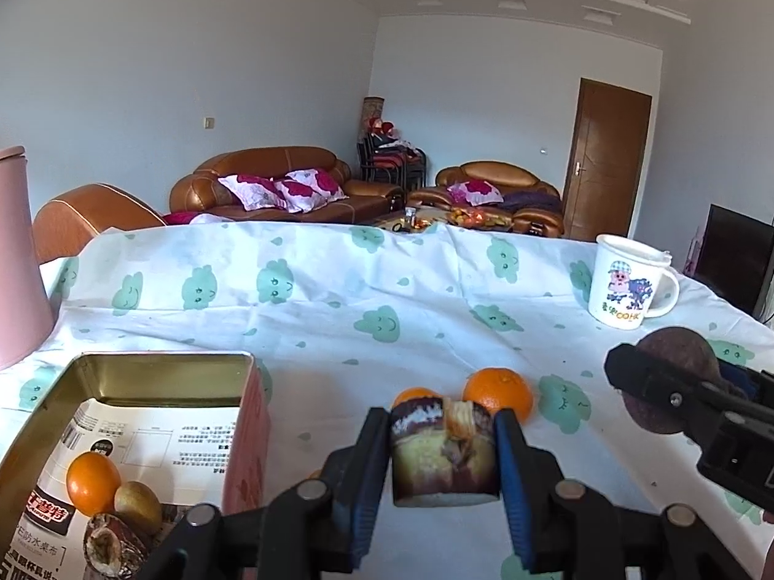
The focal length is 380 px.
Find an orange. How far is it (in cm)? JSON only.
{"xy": [494, 387], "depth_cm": 23.7}
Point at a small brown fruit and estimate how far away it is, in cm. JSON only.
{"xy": [143, 498], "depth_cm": 12.4}
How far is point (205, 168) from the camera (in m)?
2.18
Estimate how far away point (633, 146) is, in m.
3.62
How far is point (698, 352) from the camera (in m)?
0.13
